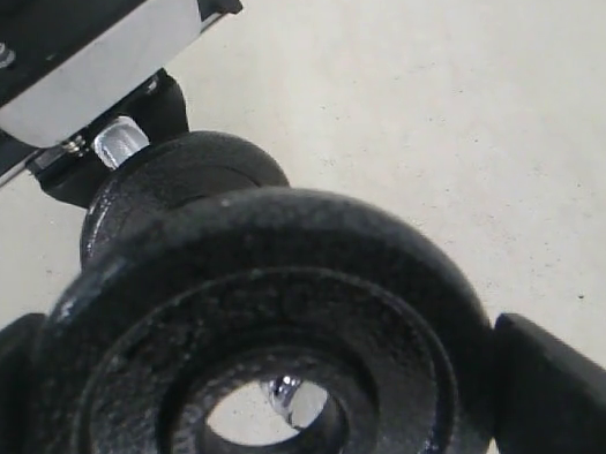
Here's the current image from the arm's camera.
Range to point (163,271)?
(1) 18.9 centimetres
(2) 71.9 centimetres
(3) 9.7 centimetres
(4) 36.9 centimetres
3
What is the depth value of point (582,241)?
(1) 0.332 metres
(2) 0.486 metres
1
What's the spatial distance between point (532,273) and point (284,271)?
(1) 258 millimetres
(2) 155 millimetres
1
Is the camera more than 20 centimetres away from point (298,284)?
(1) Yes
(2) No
2
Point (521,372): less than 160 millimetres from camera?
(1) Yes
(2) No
1
